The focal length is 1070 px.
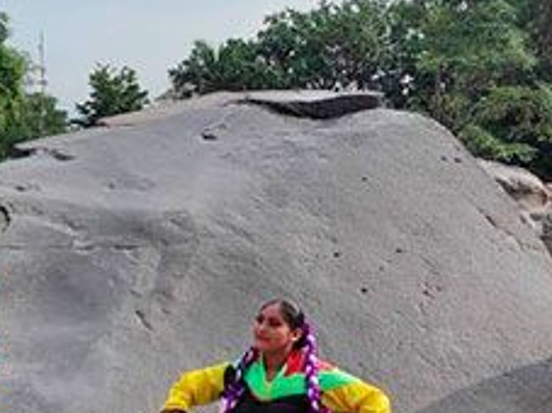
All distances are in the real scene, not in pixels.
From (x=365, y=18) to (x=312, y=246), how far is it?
22196 millimetres

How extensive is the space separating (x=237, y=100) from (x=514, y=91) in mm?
15684

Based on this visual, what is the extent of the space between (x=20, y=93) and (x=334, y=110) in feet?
82.8

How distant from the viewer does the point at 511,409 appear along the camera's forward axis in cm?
471

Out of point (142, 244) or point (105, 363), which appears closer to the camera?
point (105, 363)

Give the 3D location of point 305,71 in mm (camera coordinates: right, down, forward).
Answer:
(757, -3490, 27921)

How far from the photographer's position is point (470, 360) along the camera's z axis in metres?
4.94

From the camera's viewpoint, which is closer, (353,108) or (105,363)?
(105,363)

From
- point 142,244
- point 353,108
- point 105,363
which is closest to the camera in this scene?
point 105,363

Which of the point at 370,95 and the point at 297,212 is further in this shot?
the point at 370,95

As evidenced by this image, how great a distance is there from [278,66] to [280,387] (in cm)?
2467

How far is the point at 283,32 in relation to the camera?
28000 mm

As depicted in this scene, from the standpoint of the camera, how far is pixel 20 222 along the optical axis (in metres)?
5.65

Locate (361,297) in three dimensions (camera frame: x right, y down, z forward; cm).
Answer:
(42, 45, 521)

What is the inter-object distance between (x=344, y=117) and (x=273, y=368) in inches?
131

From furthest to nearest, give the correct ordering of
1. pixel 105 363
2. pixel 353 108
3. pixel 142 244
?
1. pixel 353 108
2. pixel 142 244
3. pixel 105 363

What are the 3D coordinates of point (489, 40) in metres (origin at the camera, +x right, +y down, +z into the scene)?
(4.34, -3.36, 21.84)

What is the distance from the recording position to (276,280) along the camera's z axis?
5235 mm

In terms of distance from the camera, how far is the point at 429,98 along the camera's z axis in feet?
81.5

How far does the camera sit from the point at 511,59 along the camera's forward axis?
21573 mm

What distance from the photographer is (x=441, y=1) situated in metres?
23.4

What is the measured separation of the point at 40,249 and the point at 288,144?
1627 mm

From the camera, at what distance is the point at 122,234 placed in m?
5.47
